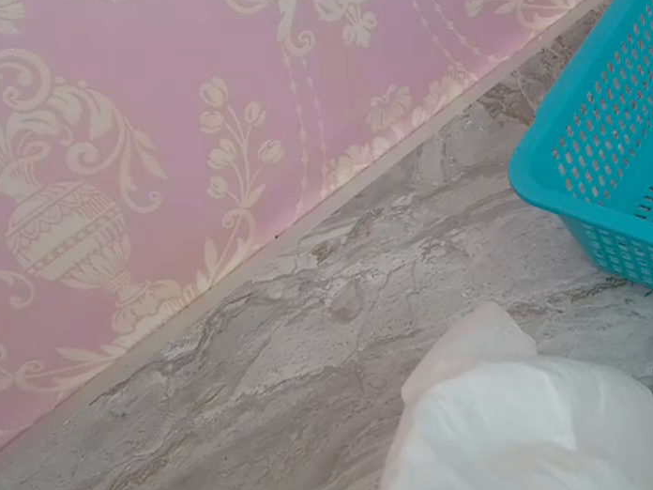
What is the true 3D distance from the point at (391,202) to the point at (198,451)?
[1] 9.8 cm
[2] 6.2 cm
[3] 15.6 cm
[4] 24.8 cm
4
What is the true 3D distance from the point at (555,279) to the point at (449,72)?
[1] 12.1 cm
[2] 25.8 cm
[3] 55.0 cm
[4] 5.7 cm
2
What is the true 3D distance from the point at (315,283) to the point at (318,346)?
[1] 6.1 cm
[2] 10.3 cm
1
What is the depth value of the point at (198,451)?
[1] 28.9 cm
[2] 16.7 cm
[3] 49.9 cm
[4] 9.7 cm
3
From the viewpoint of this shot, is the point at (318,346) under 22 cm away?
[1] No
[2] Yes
1
